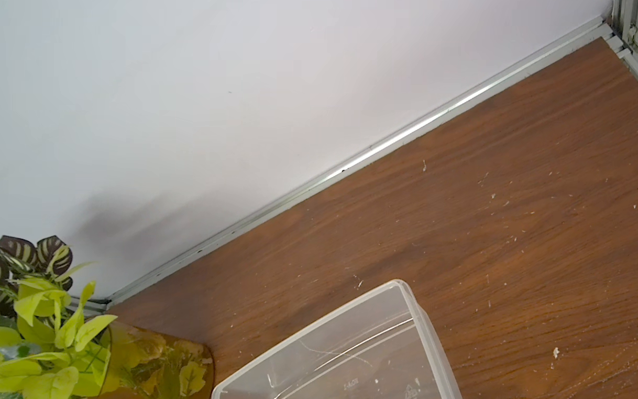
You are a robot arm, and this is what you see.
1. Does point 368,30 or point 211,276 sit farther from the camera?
point 211,276
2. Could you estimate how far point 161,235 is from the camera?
roughly 73cm
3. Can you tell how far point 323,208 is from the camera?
roughly 63cm
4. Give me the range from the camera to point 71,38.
roughly 45cm
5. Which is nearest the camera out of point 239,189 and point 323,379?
point 323,379
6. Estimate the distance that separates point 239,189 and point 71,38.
roughly 28cm
